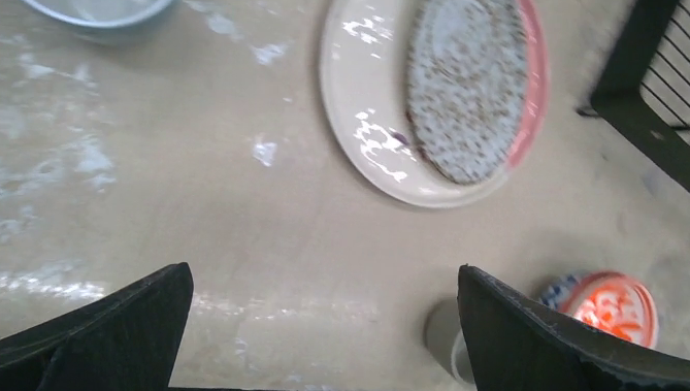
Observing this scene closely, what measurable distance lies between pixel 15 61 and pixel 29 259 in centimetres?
12.0

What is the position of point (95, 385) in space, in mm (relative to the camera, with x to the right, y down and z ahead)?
(-51, 39, 90)

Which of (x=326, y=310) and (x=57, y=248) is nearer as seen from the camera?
(x=57, y=248)

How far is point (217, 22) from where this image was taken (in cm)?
29.7

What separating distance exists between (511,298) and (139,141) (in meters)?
0.26

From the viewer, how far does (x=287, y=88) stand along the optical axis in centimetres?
32.0

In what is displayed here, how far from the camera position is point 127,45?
28.0 centimetres

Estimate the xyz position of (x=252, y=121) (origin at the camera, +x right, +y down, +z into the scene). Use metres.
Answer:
(-0.065, -0.052, 0.314)

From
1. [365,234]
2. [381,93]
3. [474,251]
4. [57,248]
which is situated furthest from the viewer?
[474,251]

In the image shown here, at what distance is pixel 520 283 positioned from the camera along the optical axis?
426 mm

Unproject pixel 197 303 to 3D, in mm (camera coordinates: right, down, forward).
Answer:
(-105, 77, 317)

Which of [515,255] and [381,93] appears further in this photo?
[515,255]

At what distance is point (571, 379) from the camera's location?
0.07 metres

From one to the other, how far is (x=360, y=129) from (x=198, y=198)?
12.7 cm

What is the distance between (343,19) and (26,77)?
8.05 inches

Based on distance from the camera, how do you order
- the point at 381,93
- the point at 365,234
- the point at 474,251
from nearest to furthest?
1. the point at 381,93
2. the point at 365,234
3. the point at 474,251

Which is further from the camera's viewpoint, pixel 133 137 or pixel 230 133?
pixel 230 133

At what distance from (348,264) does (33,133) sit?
0.23 metres

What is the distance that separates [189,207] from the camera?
0.31m

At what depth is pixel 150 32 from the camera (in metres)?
0.26

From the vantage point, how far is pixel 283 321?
1.124 ft

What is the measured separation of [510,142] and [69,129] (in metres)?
0.33

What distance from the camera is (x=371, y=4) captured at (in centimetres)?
32.4
